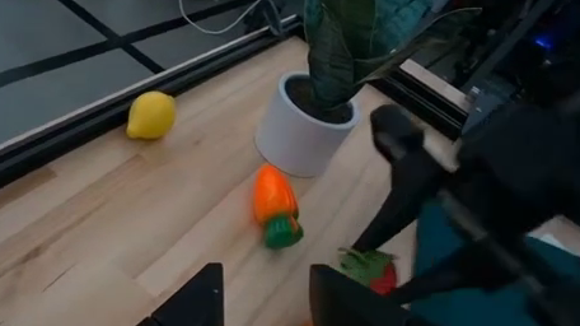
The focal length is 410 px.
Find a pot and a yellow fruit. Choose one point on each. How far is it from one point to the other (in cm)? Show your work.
Pot: pixel (299, 140), depth ≈ 42.7 cm
Yellow fruit: pixel (153, 111), depth ≈ 40.3 cm
Difference in the image plane ≈ 14.9 cm
Depth difference = 42.7 - 40.3 = 2.4 cm
Total distance = sqrt(difference in the image plane^2 + depth difference^2) = sqrt(14.9^2 + 2.4^2) = 15.1 cm
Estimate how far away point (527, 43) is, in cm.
215.9
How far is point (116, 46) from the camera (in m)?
1.981
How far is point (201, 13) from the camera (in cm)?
248.5
